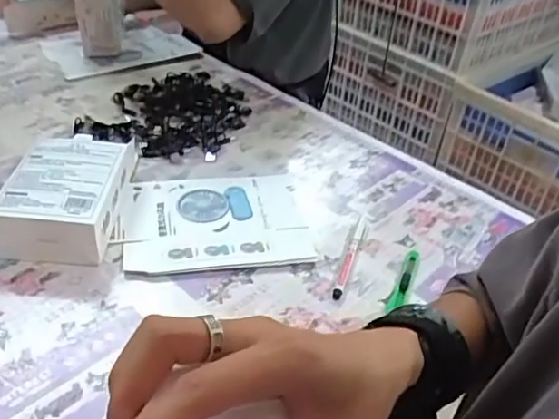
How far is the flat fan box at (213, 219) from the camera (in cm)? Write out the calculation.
Edge pixels: (110, 241), (310, 229)
Real span parallel to the image plane ≈ 24.2 cm
Apparent span = √((310 - 110)² + (241 - 229)²) = 200 px
Focal length ≈ 570 px
Depth = focal length × real span / apparent span = 570 × 24.2 / 200 = 69.0 cm
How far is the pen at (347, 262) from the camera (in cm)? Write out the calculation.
Edge pixels: (364, 215), (334, 300)
Real span parallel to the image plane ≈ 10.3 cm
Apparent span = √((364 - 334)² + (300 - 215)²) = 90 px
Depth = focal length × real span / apparent span = 570 × 10.3 / 90 = 65.2 cm
